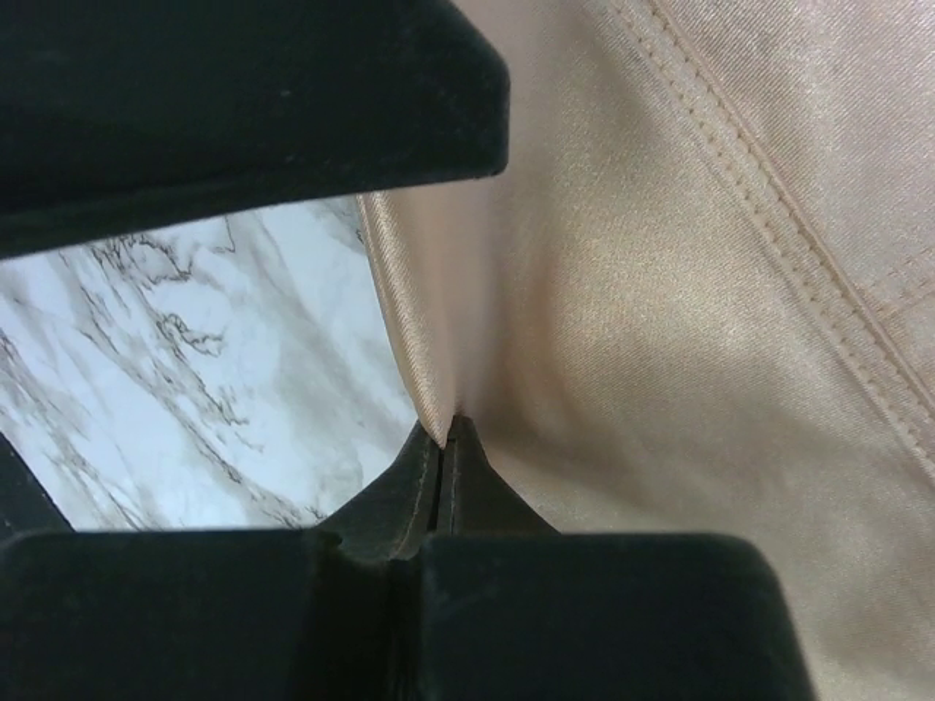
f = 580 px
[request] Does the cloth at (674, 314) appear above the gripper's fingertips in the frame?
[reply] yes
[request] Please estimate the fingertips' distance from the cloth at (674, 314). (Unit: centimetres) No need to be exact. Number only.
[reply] 6
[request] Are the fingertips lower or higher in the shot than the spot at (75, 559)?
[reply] higher
